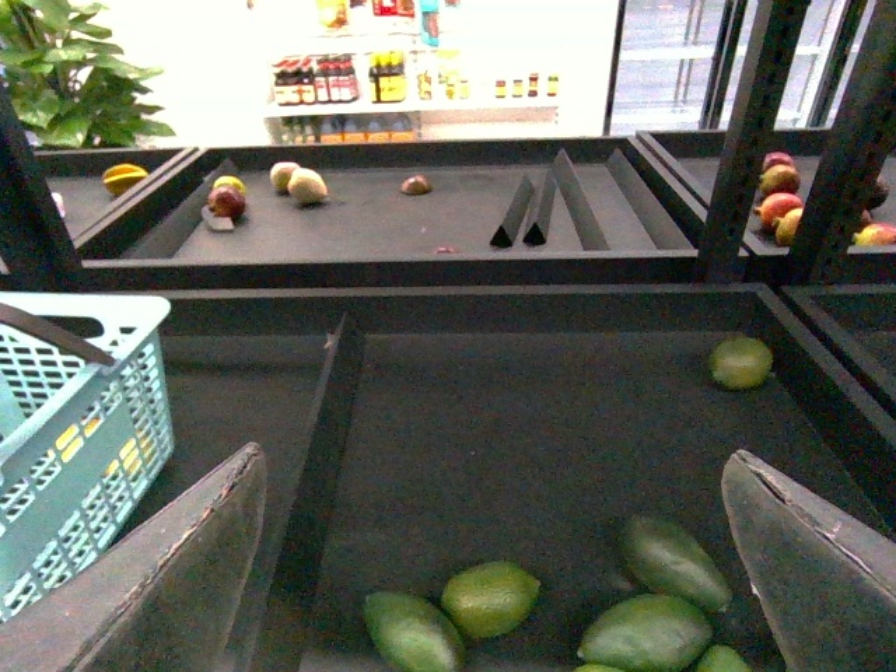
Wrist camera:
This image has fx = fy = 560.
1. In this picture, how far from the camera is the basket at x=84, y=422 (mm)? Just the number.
462
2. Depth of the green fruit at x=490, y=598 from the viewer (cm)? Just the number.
45.2
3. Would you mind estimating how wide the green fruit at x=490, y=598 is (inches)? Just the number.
2.8
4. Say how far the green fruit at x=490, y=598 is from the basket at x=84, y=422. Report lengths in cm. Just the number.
36.7
